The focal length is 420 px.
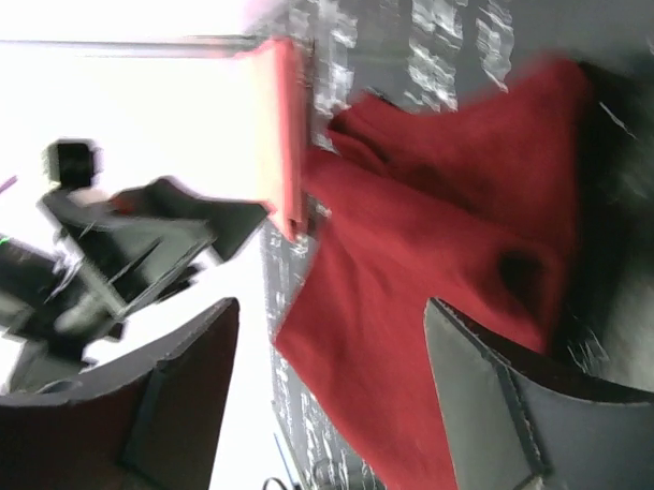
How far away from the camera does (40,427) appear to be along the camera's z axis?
1.95 inches

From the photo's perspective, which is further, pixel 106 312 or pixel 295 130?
pixel 295 130

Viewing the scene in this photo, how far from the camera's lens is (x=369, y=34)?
28.5 cm

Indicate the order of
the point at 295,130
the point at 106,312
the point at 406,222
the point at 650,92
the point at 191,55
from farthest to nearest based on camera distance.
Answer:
1. the point at 191,55
2. the point at 295,130
3. the point at 106,312
4. the point at 406,222
5. the point at 650,92

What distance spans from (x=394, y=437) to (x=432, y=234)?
0.13 metres

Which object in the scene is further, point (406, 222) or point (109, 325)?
point (109, 325)

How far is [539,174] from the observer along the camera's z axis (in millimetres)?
163

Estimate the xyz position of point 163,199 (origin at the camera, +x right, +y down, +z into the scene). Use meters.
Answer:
(-0.148, -0.041, 0.384)

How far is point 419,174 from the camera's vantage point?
0.775ft

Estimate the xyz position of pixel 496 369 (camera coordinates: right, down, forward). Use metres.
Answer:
(0.034, 0.025, 0.083)

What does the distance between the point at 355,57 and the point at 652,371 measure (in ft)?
0.87

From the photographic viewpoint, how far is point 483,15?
0.19m

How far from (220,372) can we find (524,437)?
0.08 meters

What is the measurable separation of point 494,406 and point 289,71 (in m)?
0.42

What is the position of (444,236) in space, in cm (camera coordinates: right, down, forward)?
(4.9, -0.4, 17.4)

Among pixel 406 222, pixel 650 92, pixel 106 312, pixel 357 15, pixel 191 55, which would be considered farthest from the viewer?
pixel 191 55

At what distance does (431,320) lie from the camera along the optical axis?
14.1cm

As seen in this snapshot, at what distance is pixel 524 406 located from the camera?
0.07 metres

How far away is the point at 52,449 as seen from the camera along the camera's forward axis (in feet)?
0.17

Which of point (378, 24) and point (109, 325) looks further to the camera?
point (109, 325)

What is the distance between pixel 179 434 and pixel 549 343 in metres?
0.15

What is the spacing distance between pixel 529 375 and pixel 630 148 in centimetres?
10.2

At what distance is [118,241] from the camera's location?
0.962 feet
